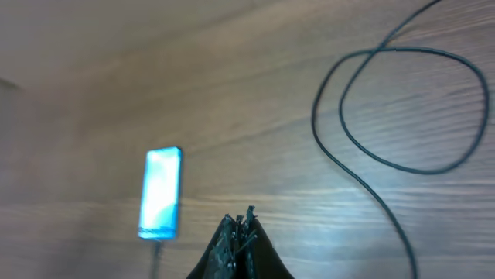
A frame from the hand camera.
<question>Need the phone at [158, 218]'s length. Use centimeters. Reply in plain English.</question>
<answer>Roughly 15.7 centimeters.</answer>
